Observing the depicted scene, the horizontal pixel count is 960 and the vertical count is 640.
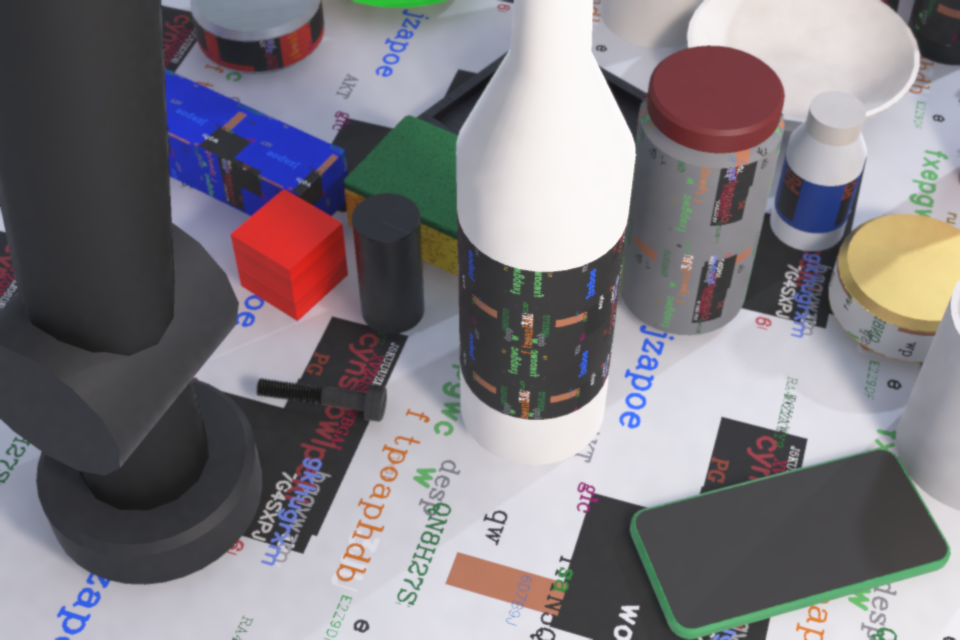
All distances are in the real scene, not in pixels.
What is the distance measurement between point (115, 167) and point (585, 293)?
0.737 feet

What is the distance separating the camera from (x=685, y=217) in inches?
26.64

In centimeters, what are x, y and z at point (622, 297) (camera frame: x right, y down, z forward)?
(7.9, -1.3, 76.2)

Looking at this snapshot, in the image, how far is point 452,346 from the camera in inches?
29.47

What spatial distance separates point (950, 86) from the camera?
2.901 feet

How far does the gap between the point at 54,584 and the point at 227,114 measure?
29.6cm

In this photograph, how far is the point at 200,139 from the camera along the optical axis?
0.794 meters

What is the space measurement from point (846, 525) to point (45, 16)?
0.450 meters

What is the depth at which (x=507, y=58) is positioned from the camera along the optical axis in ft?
1.779

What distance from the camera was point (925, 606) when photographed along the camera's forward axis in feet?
2.130

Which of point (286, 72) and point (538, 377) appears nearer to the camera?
point (538, 377)

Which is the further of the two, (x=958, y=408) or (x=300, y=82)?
(x=300, y=82)

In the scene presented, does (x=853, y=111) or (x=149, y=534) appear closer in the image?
(x=149, y=534)

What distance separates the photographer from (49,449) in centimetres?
59.2

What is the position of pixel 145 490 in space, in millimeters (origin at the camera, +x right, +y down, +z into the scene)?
(-154, 79, 630)

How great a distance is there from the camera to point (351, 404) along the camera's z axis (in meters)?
0.710

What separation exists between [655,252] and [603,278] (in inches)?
4.33
